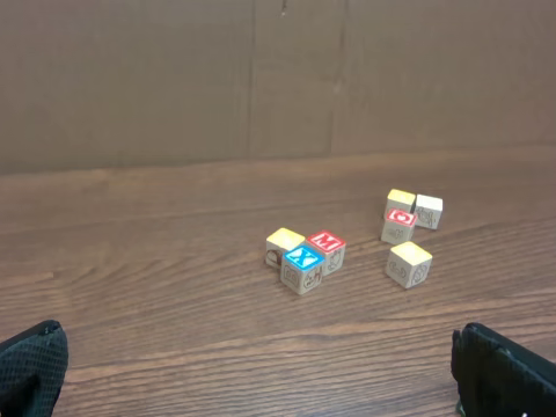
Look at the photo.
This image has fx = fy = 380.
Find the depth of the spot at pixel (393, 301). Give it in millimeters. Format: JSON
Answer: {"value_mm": 357}
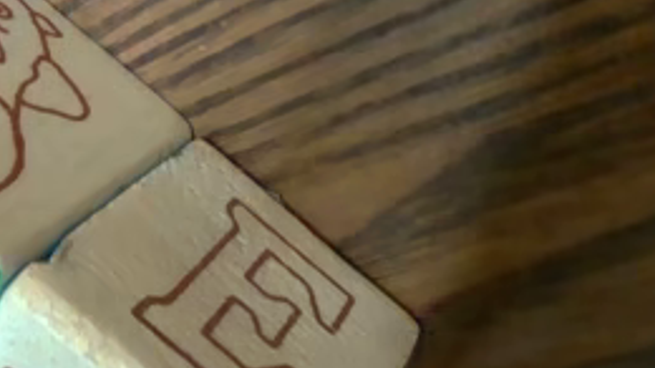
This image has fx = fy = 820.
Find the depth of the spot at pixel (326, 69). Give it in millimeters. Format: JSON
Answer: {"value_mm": 78}
